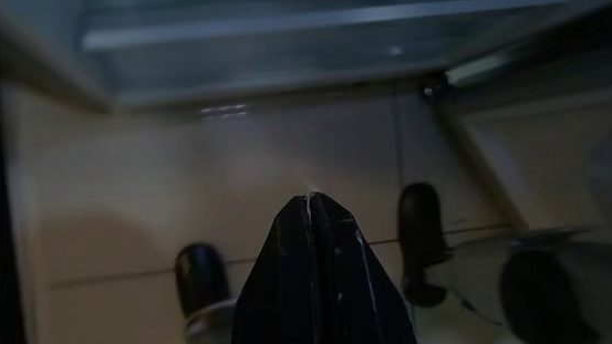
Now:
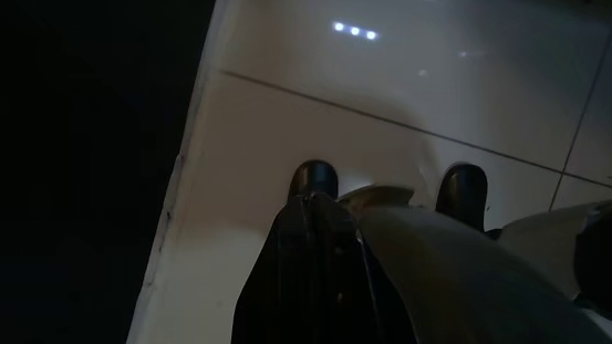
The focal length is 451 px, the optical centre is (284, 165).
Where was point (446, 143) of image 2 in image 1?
hidden
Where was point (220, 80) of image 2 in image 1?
[50, 296]
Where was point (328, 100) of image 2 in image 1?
[159, 268]
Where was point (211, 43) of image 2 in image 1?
[25, 265]
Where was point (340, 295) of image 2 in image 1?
on the gripper
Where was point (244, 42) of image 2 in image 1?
[56, 251]
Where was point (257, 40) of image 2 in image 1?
[68, 244]
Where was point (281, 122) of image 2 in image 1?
[123, 306]
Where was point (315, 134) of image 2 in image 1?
[160, 303]
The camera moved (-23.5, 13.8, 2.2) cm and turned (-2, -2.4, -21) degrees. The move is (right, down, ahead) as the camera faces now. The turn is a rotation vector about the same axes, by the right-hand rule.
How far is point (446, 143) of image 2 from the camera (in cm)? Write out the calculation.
Match in image 1: hidden, so can't triangulate
Estimated depth ~ 61.1 cm
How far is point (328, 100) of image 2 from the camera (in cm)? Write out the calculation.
Match in image 1: (159, 268)
Lens distortion: small
Without the rotation = (159, 268) rotated by (2, 2.4, 21) degrees = (154, 204)
Shift in x = 154 - 328 = -174 px
Pixels from centre = 154 - 284 = -130 px
Depth = (focal length * move right - pixels from centre * move ahead) / shift = (451 * (-23.5) - (-130) * 2.2) / (-174) = (-10598.5 - (-286)) / (-174) = -10312.5 / (-174) = 59.3 cm
